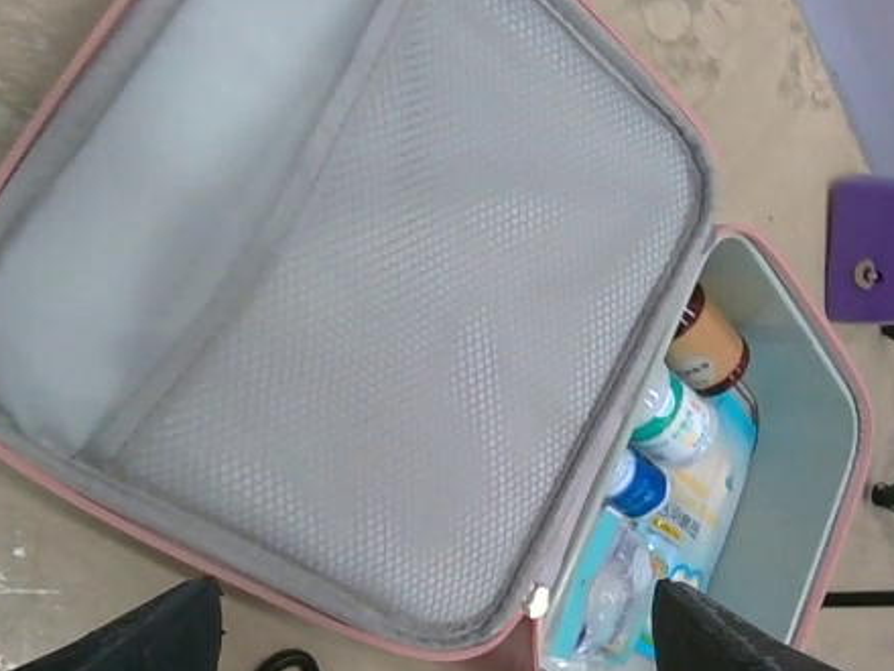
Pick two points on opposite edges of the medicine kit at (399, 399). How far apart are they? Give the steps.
True size ≈ 25.4 cm
Endpoints: (293, 612), (592, 14)
Apparent size = √((592 - 293)² + (612 - 14)²) = 669 px
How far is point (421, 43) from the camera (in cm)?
28.0
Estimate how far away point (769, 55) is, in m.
0.518
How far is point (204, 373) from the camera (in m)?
0.255
